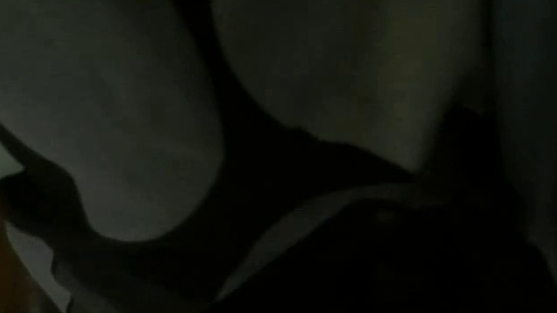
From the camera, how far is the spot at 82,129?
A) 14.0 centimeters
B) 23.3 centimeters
A) 14.0 centimeters
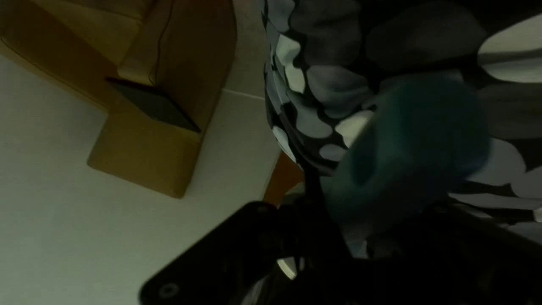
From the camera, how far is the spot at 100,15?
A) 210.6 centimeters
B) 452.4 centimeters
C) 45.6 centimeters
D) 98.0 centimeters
D) 98.0 centimeters
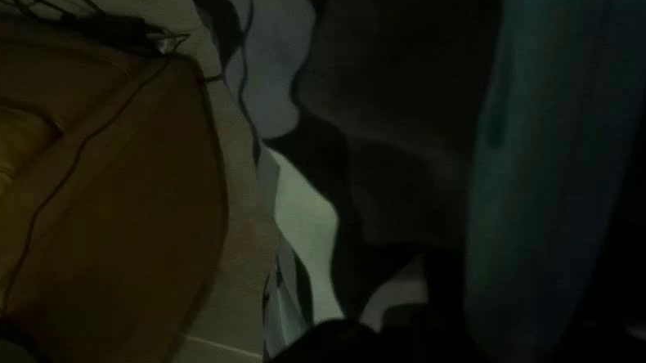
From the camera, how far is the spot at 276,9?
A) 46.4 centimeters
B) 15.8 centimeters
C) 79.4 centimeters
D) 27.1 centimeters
B) 15.8 centimeters
